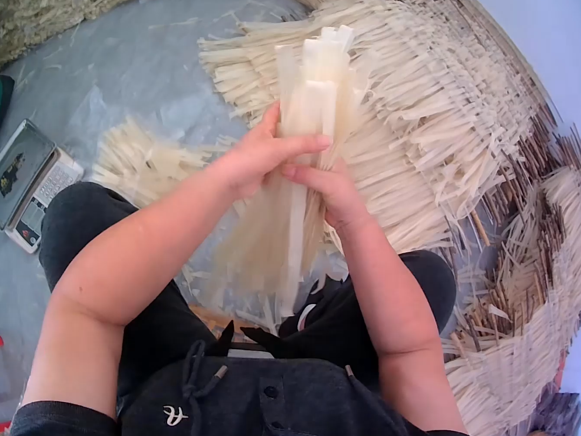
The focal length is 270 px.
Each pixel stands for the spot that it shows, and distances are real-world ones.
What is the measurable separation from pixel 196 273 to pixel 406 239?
0.645 meters

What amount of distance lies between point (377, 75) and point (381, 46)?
13.4cm

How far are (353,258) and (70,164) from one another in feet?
2.682

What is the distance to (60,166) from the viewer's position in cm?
56.9

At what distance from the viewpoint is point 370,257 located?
0.316 metres

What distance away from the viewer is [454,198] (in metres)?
0.741

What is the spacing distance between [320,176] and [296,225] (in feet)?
0.219

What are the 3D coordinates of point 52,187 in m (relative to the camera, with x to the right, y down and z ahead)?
(-0.700, -0.089, 0.551)

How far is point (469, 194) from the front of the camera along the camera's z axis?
28.49 inches

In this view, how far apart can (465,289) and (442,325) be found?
0.875 meters

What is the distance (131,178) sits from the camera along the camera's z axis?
62.3 cm

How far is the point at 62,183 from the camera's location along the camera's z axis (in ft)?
1.886

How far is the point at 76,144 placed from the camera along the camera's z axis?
2.098ft

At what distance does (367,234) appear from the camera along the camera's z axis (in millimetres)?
320

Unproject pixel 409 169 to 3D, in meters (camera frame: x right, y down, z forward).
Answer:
(0.382, -0.147, 0.774)

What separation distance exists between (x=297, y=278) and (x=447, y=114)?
79.5 centimetres

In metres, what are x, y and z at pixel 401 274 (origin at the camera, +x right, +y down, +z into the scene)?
(0.143, 0.071, 0.315)

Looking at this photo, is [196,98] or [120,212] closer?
[120,212]

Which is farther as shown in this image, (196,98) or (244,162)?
(196,98)

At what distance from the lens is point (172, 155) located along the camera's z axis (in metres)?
0.679
